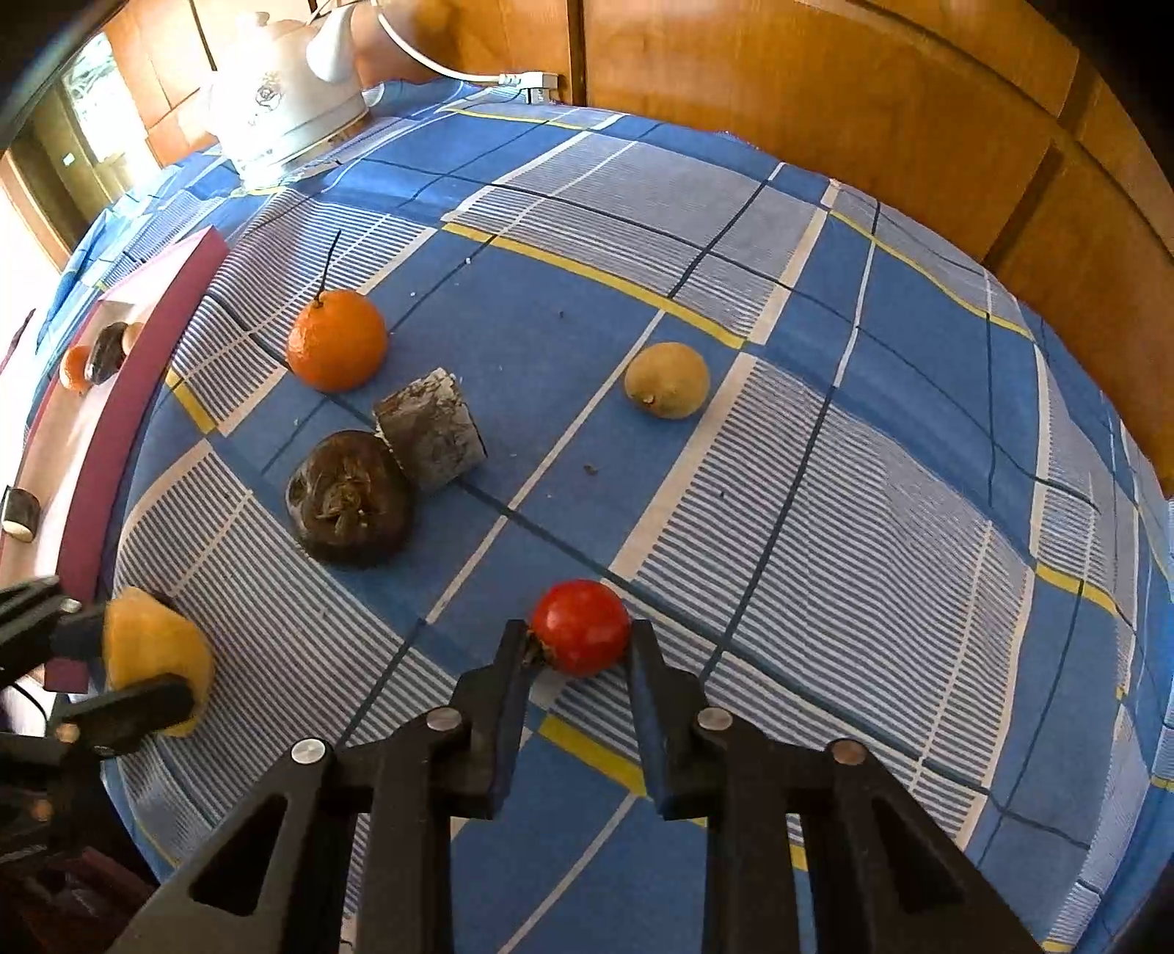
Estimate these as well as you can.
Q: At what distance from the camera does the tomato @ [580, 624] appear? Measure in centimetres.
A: 11 cm
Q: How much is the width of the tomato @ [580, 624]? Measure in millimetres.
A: 24 mm
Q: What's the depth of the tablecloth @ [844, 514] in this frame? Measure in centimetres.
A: 14 cm
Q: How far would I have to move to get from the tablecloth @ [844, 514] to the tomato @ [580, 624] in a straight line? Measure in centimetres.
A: 10 cm
